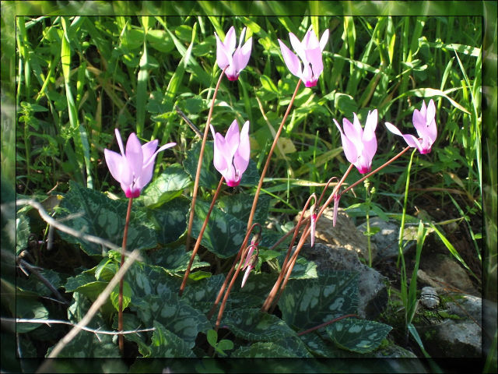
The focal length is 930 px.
Input: The variegated cyclamen leaf at (x=103, y=220) — depth?
Output: It's about 78.9 cm away.
Input: For the bare branch at (x=67, y=228) and the gray rock at (x=352, y=263), which is farther from the camera?
Output: That would be the gray rock.
Input: Distance from camera: which is greater, the spot at (x=61, y=121) or the reddish curved stem at (x=120, y=284)?
Output: My answer is the spot at (x=61, y=121).
Input: how far away is the spot at (x=91, y=82) from the camera in this shot
Output: 102.8 cm or so.
